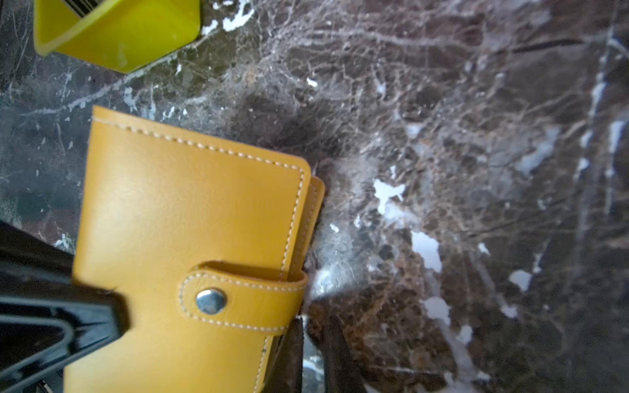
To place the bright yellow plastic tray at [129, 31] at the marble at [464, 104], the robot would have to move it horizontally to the right in the image.
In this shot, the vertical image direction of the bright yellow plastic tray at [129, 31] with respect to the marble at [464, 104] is up.
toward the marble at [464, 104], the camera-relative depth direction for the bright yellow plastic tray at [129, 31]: closer
